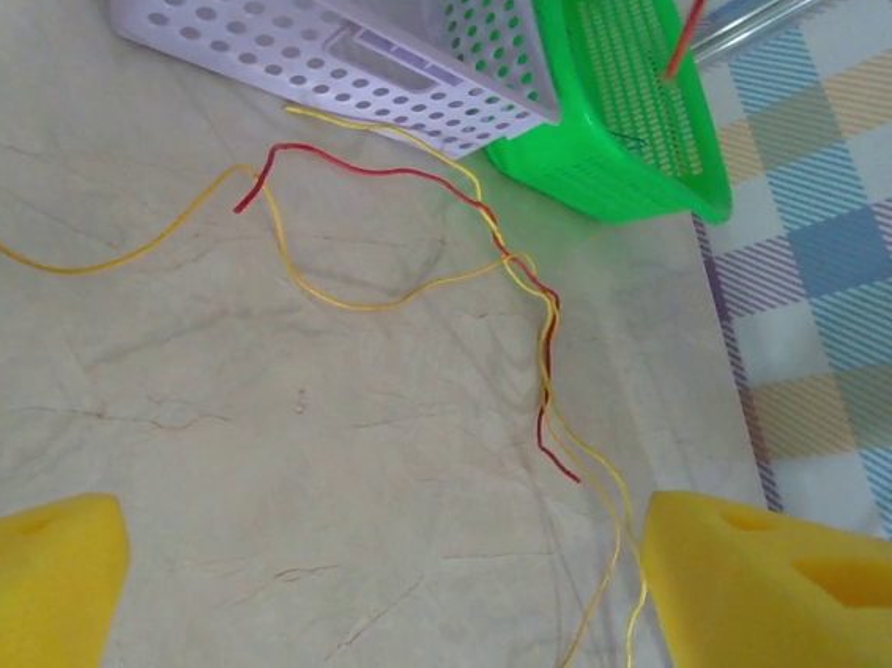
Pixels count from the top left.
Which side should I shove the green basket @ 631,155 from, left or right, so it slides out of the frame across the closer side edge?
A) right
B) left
B
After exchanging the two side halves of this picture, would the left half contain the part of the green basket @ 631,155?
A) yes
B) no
A
